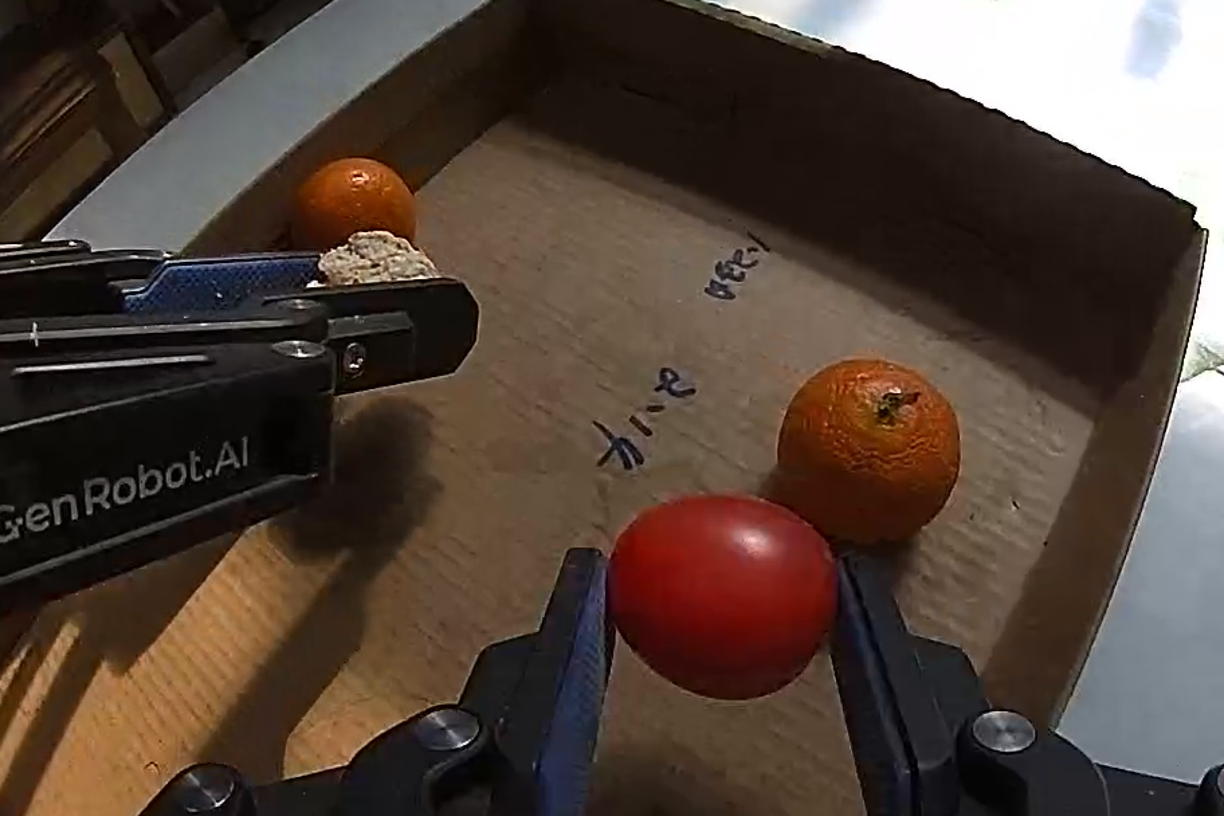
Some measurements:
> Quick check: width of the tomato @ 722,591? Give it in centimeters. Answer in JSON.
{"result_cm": 3.1}
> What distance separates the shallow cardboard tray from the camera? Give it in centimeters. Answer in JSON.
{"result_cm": 21.3}
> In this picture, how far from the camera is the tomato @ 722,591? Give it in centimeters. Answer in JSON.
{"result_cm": 10.2}
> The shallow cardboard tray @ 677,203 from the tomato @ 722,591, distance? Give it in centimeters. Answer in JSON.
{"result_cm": 13.1}
